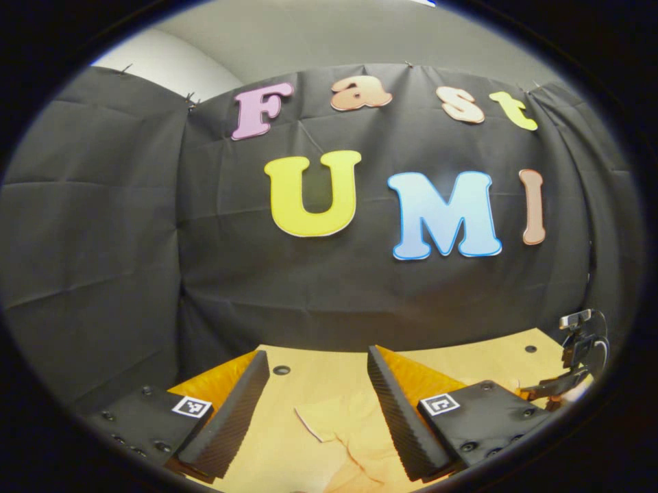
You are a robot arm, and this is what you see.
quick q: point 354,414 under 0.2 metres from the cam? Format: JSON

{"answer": false}

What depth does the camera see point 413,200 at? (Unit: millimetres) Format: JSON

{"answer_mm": 708}

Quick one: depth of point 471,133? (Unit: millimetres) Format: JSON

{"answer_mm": 717}

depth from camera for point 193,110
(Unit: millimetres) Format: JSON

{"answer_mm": 1122}

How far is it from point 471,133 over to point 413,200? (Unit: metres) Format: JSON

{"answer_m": 0.553}

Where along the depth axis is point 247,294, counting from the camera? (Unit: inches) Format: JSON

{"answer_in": 31.2}

